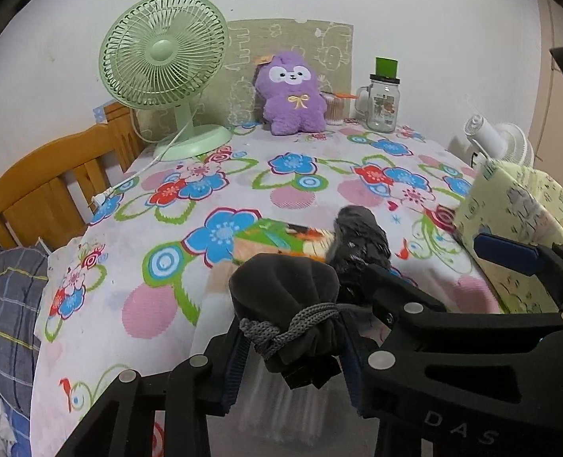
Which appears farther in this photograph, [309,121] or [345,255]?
[309,121]

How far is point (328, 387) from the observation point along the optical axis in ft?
0.414

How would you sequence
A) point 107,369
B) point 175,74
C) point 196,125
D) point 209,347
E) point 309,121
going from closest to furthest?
point 209,347, point 107,369, point 175,74, point 309,121, point 196,125

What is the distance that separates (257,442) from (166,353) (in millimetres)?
90

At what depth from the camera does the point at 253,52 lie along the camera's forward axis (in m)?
0.477

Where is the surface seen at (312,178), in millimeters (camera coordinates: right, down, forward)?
(42, -68, 329)

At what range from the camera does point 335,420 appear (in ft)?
0.357

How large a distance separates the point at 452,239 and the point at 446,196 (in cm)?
10.4

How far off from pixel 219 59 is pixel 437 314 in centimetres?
44.2

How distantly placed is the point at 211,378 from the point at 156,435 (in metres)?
0.104

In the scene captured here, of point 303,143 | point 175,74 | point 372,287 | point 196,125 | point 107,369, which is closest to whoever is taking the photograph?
point 372,287

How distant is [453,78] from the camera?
21.91 inches

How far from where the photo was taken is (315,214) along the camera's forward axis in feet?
0.868

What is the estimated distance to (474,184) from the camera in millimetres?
185

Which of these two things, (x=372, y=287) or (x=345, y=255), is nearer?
(x=372, y=287)

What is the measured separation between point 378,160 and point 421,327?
37.2cm

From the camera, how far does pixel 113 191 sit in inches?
13.91

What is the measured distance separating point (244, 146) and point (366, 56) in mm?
439

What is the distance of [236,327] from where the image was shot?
94mm

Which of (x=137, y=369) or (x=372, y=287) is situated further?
(x=137, y=369)

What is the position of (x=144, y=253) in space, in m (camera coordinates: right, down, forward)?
(-0.145, 0.023, 0.229)

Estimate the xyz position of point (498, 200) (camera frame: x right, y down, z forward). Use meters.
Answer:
(0.195, -0.032, 0.155)

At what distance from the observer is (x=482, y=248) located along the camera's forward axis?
0.424 feet
